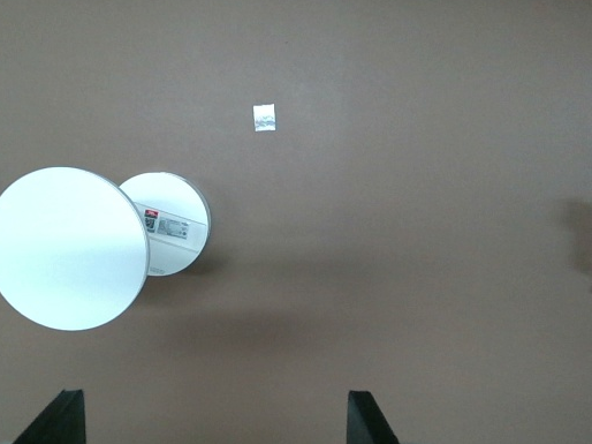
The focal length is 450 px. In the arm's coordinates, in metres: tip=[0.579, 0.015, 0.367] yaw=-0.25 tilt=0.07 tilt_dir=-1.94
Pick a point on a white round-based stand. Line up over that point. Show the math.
White round-based stand: at (171, 207)
Going straight down, the gripper lands at: (239, 236)
Gap right in the image ≈ -0.075 m
Gap up in the image ≈ 0.040 m
Image right, in the arm's axes = (cos(yaw), sin(yaw)) = (cos(-0.25), sin(-0.25)) = (0.969, -0.247)
Image up, in the arm's axes = (-sin(yaw), cos(yaw)) = (0.247, 0.969)
Move = gap right * image right + gap up * image up = -0.075 * (0.969, -0.247) + 0.040 * (0.247, 0.969) = (-0.063, 0.057) m
Target = tip + move = (0.579, 0.015) + (-0.063, 0.057) = (0.516, 0.072) m
Distance to move = sqrt((-0.063)^2 + 0.057^2) = 0.085 m
Lined up before moving (within 0.02 m)? 0.085 >= 0.02, so no
